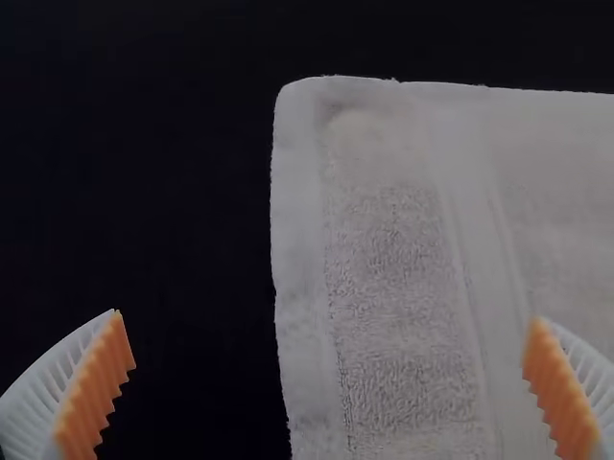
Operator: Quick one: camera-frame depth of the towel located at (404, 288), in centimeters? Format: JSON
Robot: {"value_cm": 18.4}
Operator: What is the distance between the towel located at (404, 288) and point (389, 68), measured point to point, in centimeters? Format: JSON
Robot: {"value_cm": 11.0}
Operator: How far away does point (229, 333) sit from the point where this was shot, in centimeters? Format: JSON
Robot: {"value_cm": 17.6}
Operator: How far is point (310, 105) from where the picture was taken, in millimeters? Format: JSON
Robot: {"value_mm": 223}
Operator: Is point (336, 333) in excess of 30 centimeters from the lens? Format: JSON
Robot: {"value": false}
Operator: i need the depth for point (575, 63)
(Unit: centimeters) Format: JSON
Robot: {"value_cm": 24.6}
